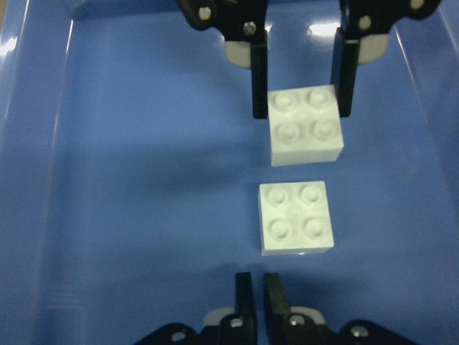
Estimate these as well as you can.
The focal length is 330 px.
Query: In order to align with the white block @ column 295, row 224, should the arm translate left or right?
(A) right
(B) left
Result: (A) right
